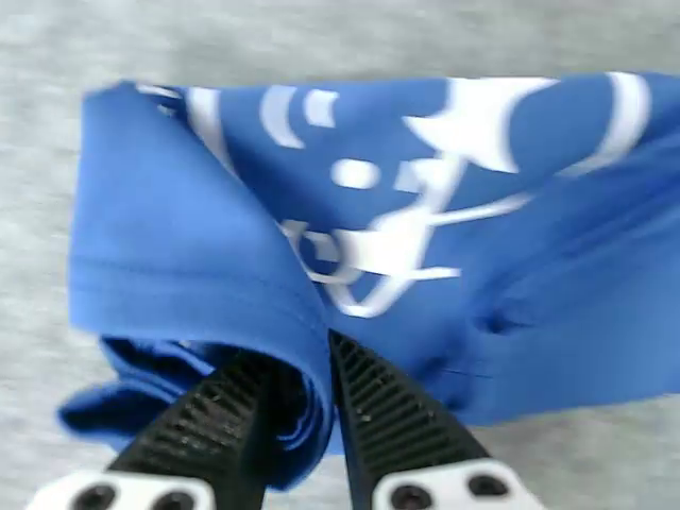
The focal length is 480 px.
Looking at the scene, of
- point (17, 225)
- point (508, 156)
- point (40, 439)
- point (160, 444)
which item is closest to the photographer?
point (160, 444)

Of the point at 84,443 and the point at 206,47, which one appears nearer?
the point at 206,47

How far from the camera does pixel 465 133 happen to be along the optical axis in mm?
149

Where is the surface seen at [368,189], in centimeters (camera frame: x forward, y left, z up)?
(15.6, -1.3, 2.0)

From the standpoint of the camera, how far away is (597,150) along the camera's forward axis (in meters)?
0.147

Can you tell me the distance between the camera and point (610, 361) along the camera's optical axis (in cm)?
16.9

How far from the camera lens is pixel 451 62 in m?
0.156

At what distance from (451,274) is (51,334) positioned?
0.152 metres

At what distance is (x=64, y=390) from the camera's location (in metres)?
0.195

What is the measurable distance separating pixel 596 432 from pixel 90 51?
236 millimetres

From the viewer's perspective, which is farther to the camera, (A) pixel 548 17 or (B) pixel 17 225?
(B) pixel 17 225

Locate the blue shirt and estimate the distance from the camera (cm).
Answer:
[510,276], 16.3 cm

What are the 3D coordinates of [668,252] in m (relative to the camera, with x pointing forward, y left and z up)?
(0.156, -0.109, -0.001)

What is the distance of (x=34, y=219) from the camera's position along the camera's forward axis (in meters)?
0.173

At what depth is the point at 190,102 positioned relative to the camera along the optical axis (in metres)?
0.152

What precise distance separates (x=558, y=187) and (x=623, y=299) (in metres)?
0.045

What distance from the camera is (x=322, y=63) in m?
0.156
